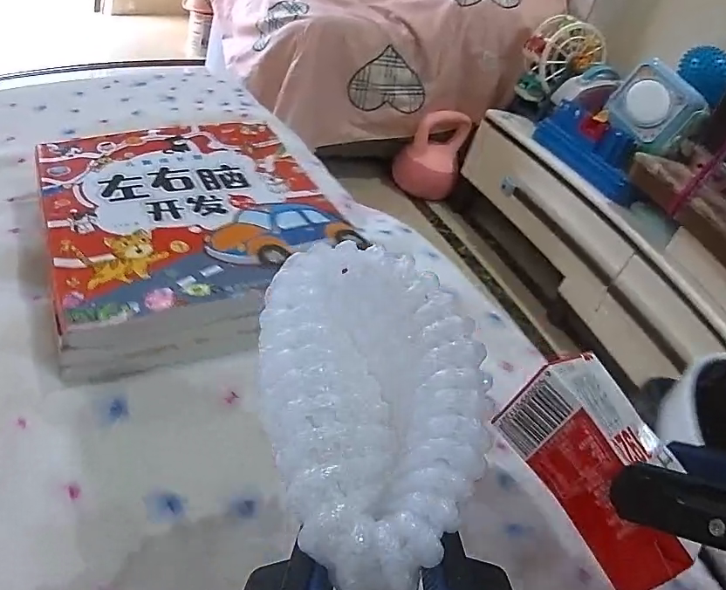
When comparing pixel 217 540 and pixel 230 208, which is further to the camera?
pixel 230 208

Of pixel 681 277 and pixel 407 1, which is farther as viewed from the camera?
pixel 407 1

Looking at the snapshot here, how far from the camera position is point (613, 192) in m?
1.05

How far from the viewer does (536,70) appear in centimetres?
129.6

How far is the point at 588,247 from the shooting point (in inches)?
42.51

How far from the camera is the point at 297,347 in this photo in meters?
0.11

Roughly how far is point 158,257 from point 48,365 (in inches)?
2.68

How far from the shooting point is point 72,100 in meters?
0.40

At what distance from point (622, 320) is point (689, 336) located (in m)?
0.16

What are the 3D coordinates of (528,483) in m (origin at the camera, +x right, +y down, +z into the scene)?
(0.074, 0.082, 0.220)

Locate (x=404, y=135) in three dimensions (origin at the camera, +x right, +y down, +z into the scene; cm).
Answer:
(10.9, -43.1, 140.6)

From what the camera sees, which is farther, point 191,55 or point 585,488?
point 191,55

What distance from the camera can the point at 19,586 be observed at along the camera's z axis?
0.427 feet

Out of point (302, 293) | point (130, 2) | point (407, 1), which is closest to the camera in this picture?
point (302, 293)

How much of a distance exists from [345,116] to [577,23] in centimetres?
67.0

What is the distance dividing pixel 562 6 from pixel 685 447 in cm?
149.9

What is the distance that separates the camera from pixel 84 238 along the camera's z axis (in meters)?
0.23

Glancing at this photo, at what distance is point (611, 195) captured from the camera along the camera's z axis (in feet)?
3.46

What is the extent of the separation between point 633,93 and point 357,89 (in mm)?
667

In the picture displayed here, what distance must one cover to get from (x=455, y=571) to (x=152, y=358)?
166 mm

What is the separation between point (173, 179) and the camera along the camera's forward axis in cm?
28.3

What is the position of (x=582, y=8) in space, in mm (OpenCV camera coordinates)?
(612, -851, 1303)

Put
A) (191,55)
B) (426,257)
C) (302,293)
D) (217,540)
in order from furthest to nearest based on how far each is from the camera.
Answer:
1. (191,55)
2. (426,257)
3. (217,540)
4. (302,293)
